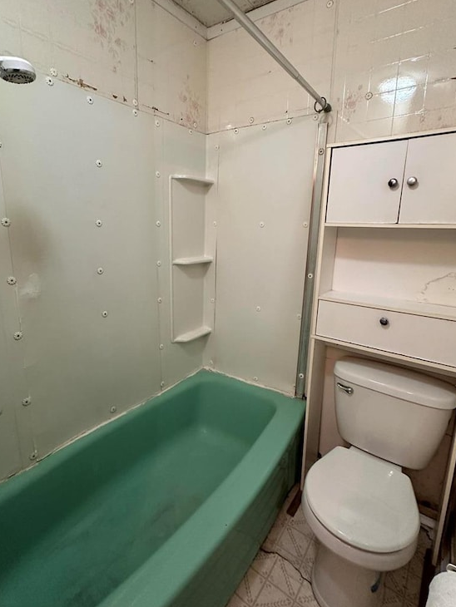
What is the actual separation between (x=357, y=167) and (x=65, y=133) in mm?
1140

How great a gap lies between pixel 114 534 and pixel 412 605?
1.20 m

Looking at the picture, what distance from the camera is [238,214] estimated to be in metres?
1.73

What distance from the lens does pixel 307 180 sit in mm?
1506

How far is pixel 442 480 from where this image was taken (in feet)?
4.93

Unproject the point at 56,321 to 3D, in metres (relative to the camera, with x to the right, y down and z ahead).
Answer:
(-0.69, 0.07, 1.20)

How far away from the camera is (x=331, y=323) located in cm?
137

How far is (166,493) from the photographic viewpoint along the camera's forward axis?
1549mm

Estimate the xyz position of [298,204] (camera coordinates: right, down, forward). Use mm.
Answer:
(355, -508, 1551)

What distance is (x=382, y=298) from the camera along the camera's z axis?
141cm

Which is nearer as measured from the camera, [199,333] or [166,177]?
[166,177]

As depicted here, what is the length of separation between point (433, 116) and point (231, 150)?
926 millimetres

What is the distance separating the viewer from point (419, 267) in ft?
4.43

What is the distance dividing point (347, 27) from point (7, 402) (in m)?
2.06

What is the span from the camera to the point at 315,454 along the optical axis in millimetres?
1804

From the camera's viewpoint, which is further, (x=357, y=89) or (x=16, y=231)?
(x=357, y=89)

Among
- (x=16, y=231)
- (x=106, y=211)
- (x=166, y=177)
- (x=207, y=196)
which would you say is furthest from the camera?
(x=207, y=196)

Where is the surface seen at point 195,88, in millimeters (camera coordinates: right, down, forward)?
(-179, -1189, 1607)

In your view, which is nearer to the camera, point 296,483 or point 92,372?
point 92,372

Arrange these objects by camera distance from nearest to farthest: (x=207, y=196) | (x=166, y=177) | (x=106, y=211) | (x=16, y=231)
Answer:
(x=16, y=231) < (x=106, y=211) < (x=166, y=177) < (x=207, y=196)

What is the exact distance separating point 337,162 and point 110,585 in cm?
184

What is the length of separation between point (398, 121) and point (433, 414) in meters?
1.19

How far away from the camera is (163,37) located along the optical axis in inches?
54.0
